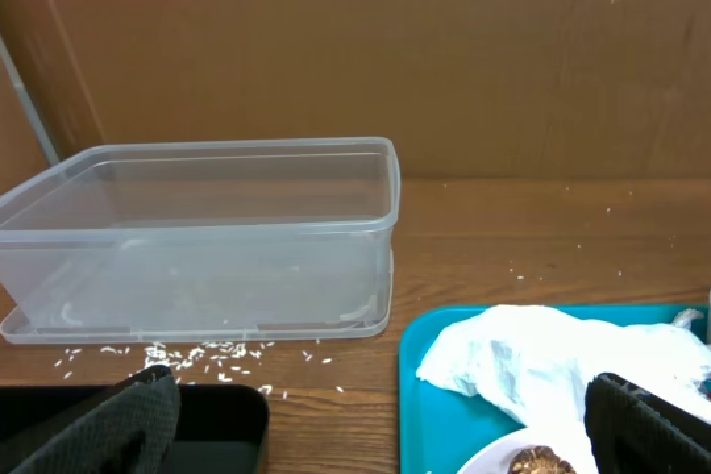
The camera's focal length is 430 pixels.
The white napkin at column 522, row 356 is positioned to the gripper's right.
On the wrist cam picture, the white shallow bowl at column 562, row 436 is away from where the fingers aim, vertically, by 5.3in down.
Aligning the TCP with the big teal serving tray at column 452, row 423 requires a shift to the right.
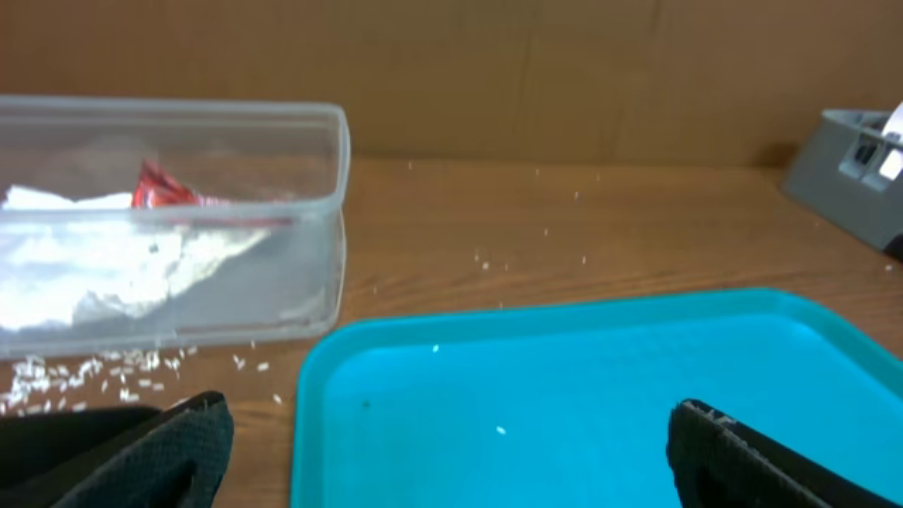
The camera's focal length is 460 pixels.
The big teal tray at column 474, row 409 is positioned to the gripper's right.
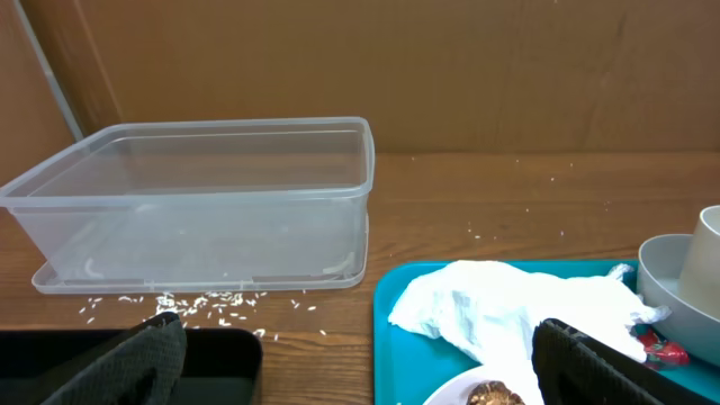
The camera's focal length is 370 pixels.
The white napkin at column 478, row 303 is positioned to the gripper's right.
